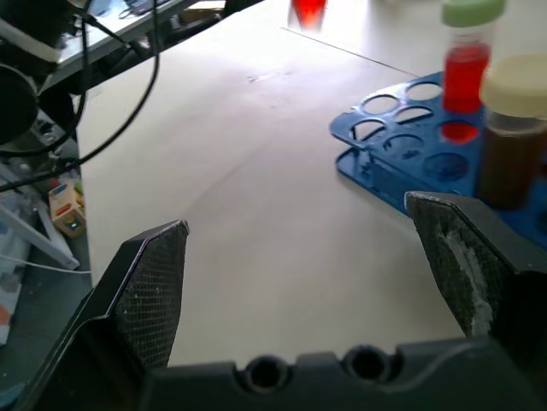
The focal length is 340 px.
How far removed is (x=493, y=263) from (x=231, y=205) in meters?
0.249

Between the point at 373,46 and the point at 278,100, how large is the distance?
0.162 m

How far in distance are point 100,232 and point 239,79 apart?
0.286m

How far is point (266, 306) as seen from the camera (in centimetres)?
22.3

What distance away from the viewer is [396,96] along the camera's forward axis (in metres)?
0.276

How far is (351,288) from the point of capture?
0.221 metres

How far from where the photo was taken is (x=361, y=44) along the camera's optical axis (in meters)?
0.466

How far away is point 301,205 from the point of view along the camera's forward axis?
0.281 metres

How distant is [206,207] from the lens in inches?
12.05

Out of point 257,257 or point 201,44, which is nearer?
point 257,257

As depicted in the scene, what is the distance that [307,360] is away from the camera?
0.168 ft

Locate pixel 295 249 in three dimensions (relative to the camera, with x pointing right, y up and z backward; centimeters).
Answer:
(1.9, -3.3, -25.1)

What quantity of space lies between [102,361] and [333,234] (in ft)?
0.684

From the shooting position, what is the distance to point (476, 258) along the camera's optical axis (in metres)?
0.069

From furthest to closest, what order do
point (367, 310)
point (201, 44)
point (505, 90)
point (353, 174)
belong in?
1. point (201, 44)
2. point (353, 174)
3. point (367, 310)
4. point (505, 90)

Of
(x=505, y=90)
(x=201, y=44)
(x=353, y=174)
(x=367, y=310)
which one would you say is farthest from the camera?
(x=201, y=44)

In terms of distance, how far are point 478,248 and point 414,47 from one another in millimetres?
437

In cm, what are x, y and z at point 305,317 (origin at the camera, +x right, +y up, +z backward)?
(2.3, -7.1, -21.3)

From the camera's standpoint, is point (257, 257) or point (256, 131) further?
point (256, 131)

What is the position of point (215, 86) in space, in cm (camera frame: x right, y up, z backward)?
(-7.6, 16.9, -47.8)

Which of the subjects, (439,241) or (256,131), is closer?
(439,241)

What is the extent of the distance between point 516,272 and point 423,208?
3.6 cm

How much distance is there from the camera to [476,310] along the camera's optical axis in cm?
6.9
